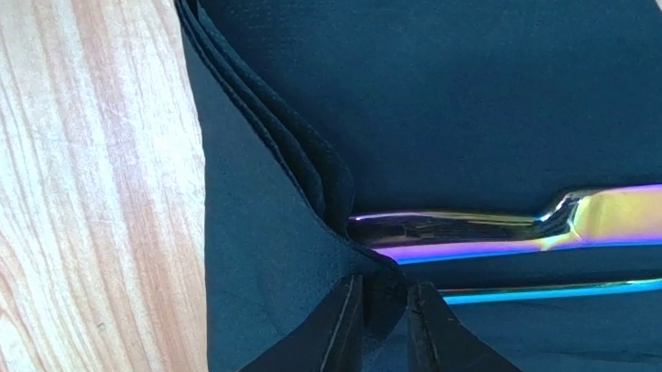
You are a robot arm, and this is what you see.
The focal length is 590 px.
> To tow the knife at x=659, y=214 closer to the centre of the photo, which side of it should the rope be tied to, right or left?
left
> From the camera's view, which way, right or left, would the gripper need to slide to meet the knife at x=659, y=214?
right
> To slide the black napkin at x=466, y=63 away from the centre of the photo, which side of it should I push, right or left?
left
